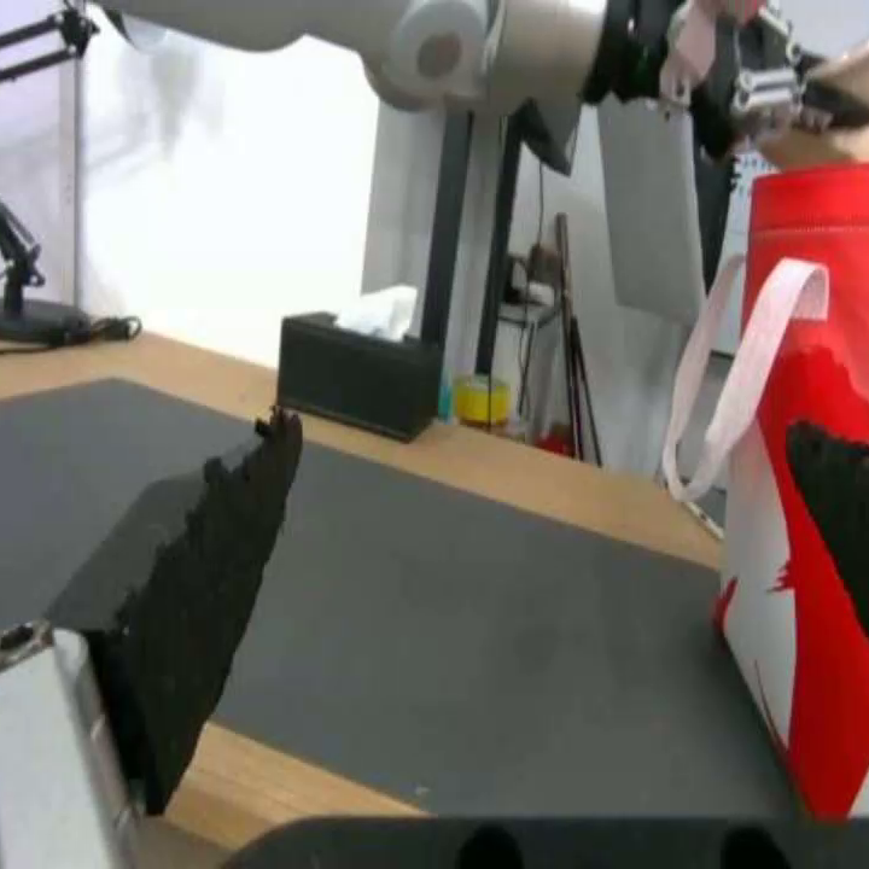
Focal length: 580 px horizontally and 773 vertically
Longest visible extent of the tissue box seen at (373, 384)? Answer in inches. Approximately 8.7 in.
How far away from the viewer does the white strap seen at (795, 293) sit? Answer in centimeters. I'd estimate 29.9 cm.
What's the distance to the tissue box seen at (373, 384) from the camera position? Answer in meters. I'd say 0.765 m.
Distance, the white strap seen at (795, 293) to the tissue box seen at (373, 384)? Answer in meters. My estimate is 0.563 m.
